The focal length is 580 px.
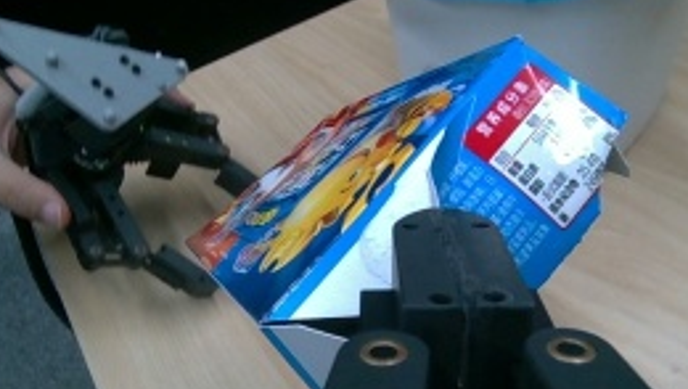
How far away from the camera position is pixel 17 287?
136.7 cm

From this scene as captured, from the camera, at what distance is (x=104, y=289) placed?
36.8cm

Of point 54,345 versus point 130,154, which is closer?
point 130,154

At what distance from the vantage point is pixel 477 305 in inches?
3.02

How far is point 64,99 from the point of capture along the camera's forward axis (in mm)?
284

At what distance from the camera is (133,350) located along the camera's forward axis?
1.080ft

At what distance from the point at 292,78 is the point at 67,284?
0.802 ft

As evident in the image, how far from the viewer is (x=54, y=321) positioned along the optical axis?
50.05 inches

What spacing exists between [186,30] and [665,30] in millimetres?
1375

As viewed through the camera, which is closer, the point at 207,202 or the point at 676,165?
the point at 676,165

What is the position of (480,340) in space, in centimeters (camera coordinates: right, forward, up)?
(1.9, 7.7, -2.0)

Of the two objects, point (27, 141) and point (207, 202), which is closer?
point (27, 141)

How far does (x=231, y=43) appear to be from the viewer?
1.587 m

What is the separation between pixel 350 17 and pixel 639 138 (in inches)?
12.02

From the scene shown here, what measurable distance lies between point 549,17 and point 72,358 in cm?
119.3

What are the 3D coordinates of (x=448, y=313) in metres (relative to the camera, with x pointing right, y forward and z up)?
(0.014, 0.077, -0.016)

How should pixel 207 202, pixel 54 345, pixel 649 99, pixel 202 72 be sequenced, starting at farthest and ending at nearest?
pixel 54 345 > pixel 202 72 > pixel 207 202 > pixel 649 99

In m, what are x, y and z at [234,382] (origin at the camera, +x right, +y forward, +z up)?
(-0.057, 0.303, -0.098)

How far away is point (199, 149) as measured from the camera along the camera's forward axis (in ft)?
1.192

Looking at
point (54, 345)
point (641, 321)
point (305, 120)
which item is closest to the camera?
point (641, 321)

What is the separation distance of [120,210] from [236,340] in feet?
0.316

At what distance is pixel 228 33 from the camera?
1563mm
